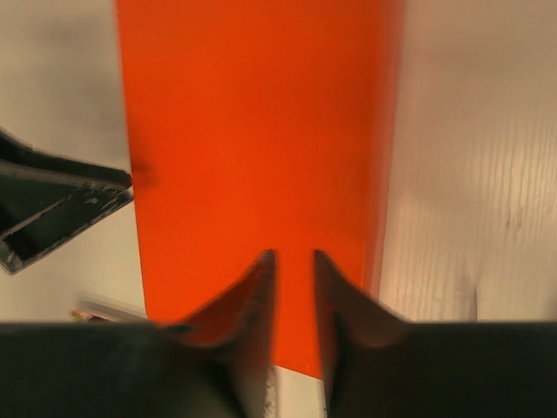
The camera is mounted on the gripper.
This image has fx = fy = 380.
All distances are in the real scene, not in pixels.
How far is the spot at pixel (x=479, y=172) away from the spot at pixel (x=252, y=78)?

Roughly 0.168 meters.

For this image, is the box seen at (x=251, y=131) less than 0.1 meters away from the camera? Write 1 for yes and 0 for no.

0

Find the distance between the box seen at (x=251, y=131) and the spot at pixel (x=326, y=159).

Roughly 0.055 meters.

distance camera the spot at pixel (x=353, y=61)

Roughly 0.210 meters.

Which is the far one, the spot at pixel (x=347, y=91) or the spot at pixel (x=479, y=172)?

The spot at pixel (x=479, y=172).

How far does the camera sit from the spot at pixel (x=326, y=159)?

Roughly 0.230 meters.

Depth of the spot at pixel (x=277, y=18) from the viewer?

Roughly 0.225 meters.

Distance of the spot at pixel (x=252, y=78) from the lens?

Roughly 0.241 meters.

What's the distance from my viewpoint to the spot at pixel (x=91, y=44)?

Roughly 0.383 meters.

